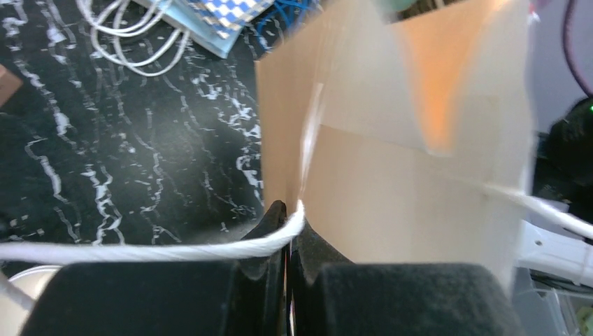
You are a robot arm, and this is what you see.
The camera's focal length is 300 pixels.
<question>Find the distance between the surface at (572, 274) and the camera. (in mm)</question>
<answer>397 mm</answer>
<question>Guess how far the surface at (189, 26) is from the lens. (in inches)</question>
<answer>16.0 in</answer>
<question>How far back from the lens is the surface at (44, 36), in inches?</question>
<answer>14.5 in</answer>
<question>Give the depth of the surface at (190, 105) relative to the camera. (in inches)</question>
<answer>17.0 in</answer>
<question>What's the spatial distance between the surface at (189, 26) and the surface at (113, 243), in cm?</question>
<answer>30.3 cm</answer>
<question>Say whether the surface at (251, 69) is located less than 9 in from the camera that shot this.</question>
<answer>no</answer>
